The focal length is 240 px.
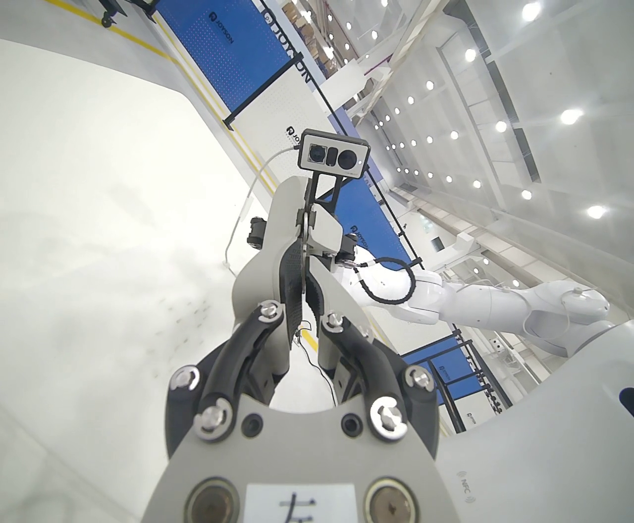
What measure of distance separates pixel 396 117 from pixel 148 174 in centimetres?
959.0

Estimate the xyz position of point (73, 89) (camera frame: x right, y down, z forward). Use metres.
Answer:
(-0.320, -0.235, 0.288)

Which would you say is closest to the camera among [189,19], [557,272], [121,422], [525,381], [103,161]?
[121,422]

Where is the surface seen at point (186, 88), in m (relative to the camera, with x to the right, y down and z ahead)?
(-1.277, -1.831, 2.394)

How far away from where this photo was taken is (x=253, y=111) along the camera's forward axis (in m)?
2.713

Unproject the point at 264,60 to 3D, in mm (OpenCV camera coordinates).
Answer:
(-469, -2185, 2470)

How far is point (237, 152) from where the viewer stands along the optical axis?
2.736m

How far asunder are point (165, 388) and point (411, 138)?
983.6 centimetres

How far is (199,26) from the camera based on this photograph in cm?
236.1

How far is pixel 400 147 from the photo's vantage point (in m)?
8.550

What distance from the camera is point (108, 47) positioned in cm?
156.0

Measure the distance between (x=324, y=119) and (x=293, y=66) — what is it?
62.4 centimetres

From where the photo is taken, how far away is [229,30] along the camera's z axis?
2365mm

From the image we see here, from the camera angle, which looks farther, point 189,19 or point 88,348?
point 189,19

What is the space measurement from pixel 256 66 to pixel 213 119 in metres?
0.748

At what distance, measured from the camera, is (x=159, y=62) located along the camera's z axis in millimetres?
2131

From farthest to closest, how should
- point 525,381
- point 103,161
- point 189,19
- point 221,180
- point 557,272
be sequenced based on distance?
point 557,272
point 525,381
point 189,19
point 221,180
point 103,161

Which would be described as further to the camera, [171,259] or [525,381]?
[525,381]

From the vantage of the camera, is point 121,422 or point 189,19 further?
point 189,19

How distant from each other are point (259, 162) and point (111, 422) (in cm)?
318.1

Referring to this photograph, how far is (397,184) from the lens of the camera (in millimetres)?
9188

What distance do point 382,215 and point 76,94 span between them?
311.6 cm

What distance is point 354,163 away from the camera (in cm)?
22.6
